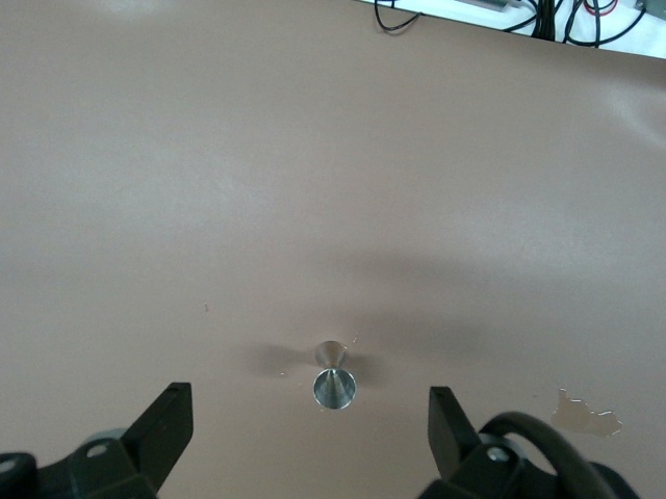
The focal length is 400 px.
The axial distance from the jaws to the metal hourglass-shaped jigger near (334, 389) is 12 in.
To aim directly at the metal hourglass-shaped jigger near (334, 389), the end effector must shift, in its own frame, down.
